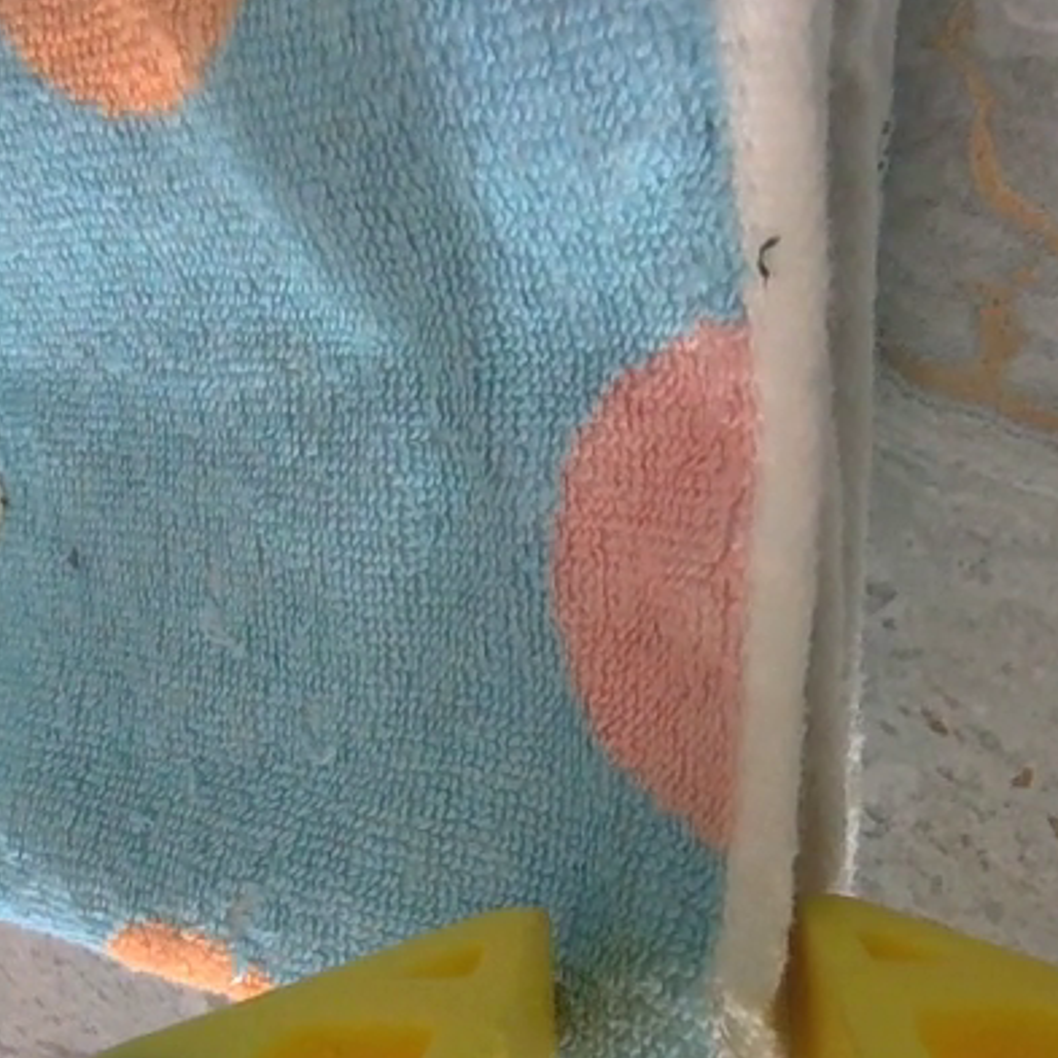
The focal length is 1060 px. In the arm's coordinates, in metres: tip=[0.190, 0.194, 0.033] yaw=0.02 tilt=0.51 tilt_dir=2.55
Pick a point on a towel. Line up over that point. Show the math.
Towel: pixel (337, 310)
Spot straight below the gripper: (672, 951)
Error right in the picture ≈ -0.033 m
Error up in the picture ≈ 0.058 m
Picture right, in the arm's axes = (cos(yaw), sin(yaw)) = (cos(0.02), sin(0.02)) = (1.000, 0.020)
Picture up, in the arm's axes = (-sin(yaw), cos(yaw)) = (-0.020, 1.000)
Move = error right · picture right + error up · picture up = -0.033 · (1.000, 0.020) + 0.058 · (-0.020, 1.000) = (-0.034, 0.057) m
New position = tip + move = (0.190, 0.194) + (-0.034, 0.057) = (0.156, 0.251) m
Length of the move = √((-0.034)² + 0.057²) = 0.066 m
Lined up before the move (within 0.02 m)? 0.066 ≥ 0.02, so no
